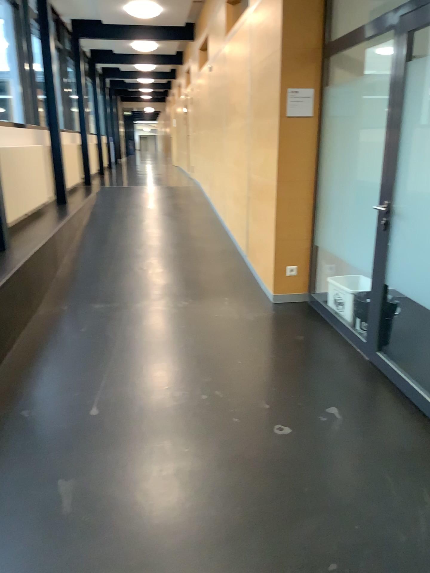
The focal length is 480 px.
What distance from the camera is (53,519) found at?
1802mm

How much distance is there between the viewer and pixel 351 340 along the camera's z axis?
3.30 m

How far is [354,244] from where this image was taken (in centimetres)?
341

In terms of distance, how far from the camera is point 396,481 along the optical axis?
6.57 ft

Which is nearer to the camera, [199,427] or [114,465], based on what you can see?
[114,465]

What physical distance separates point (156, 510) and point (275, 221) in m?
2.65

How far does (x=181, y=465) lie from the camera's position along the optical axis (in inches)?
82.6

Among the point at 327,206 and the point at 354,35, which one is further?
the point at 327,206

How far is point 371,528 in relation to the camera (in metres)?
1.76

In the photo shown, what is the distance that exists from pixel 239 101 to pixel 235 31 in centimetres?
74

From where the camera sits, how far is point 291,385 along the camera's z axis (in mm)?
2803

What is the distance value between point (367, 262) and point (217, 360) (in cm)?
120

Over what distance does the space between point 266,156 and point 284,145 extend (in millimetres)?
267

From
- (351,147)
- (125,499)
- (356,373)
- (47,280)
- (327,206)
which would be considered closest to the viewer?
(125,499)

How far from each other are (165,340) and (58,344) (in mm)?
750

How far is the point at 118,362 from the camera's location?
10.1 ft

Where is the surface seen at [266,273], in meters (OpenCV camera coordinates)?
(0.47, -0.06, 4.24)

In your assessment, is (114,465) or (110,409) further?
(110,409)

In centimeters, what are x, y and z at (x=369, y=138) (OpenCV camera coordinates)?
(108, -98, 330)

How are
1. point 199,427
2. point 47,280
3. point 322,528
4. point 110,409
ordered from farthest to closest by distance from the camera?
point 47,280 > point 110,409 > point 199,427 > point 322,528

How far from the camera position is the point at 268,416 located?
2.48 m

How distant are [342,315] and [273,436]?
1454 millimetres

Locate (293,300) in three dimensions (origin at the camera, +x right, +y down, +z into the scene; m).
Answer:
(0.70, 0.17, 4.18)
